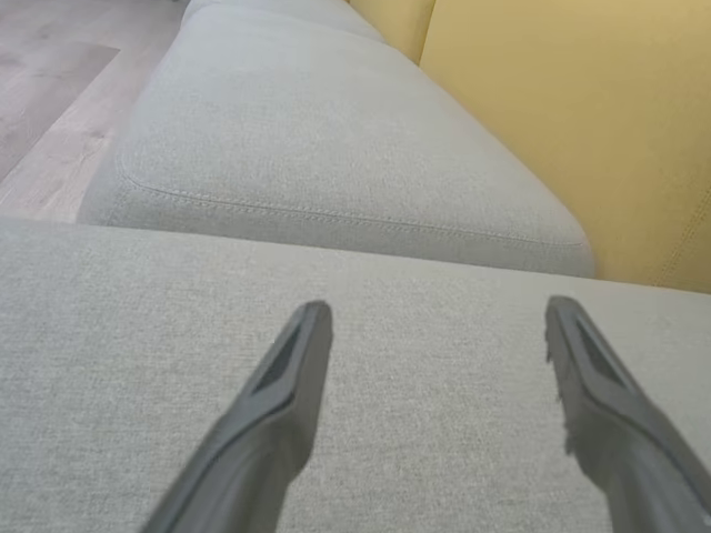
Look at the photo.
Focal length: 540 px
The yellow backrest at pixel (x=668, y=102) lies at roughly 607 mm from the camera.
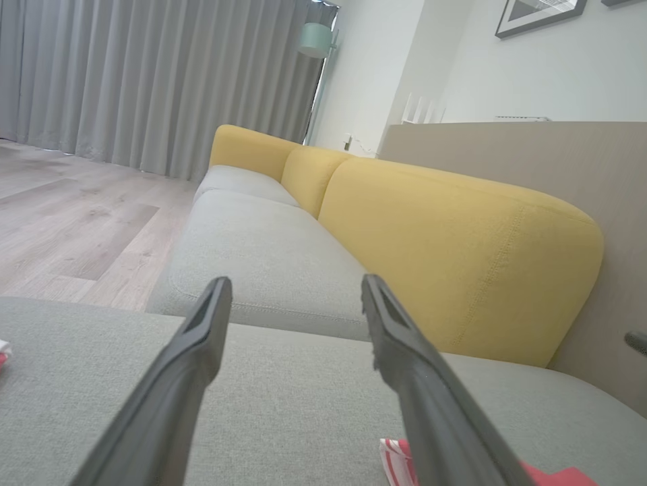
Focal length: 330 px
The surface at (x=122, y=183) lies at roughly 2599 mm from the camera.
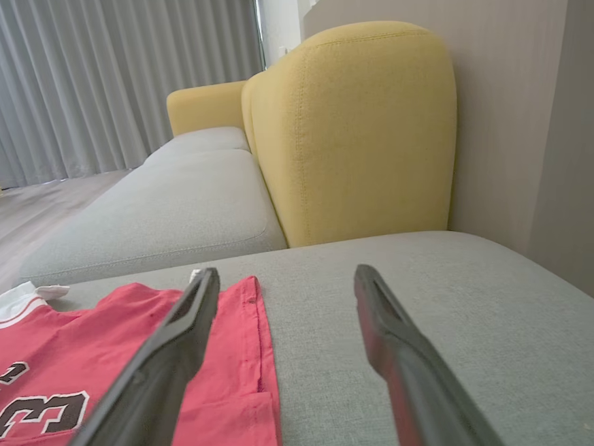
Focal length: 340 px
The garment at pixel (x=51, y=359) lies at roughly 297 mm from the camera.
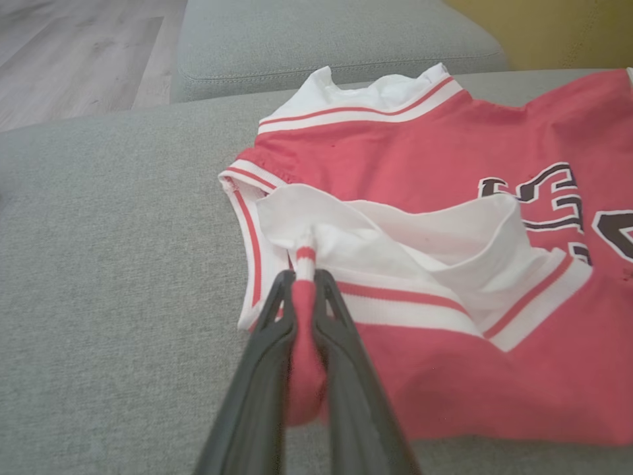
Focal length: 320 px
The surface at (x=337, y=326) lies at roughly 81 mm from the camera.
